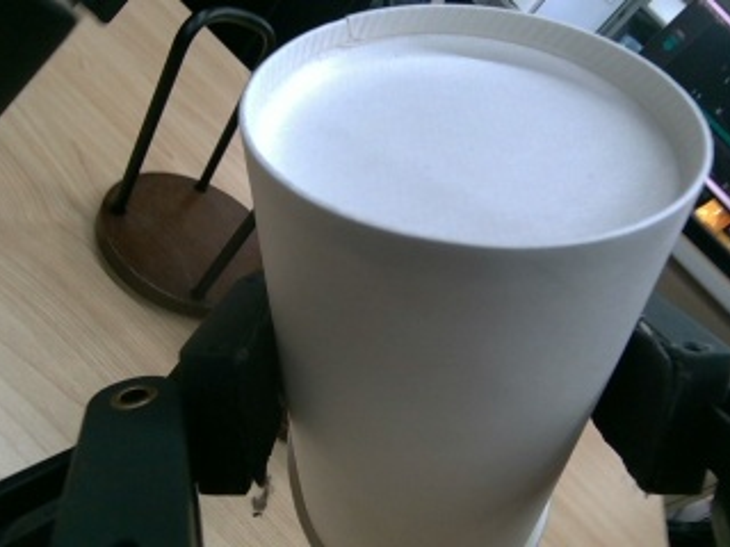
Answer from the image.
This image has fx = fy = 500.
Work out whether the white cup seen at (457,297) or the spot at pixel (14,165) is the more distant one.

the spot at pixel (14,165)

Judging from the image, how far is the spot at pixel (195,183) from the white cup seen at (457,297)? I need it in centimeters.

31.3 cm

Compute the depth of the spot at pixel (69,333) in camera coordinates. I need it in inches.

9.1 in

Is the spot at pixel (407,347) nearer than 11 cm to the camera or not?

yep

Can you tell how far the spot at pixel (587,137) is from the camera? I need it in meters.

0.060 m

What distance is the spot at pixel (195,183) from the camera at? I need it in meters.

0.331 m

